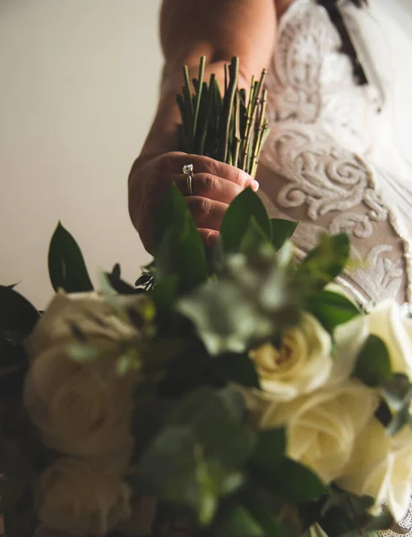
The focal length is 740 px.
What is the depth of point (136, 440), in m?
0.35
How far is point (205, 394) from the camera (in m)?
0.33
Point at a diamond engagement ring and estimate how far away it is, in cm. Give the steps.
Pixel: (189, 177)
Endpoints: (187, 164), (191, 195)
Apparent span = √((191 − 187)² + (195 − 164)²) = 31 px
Real span ≈ 2.4 cm
Distance from the camera = focal length × real span ÷ apparent span = 740 × 2.4 ÷ 31 = 57.3 cm
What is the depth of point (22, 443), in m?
0.37
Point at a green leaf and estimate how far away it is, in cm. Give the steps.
Pixel: (184, 473)
Endpoints: (146, 452), (224, 495)
Apparent span = √((224 − 146)² + (495 − 452)²) = 89 px
Real span ≈ 3.9 cm
Distance from the camera = focal length × real span ÷ apparent span = 740 × 3.9 ÷ 89 = 32.4 cm
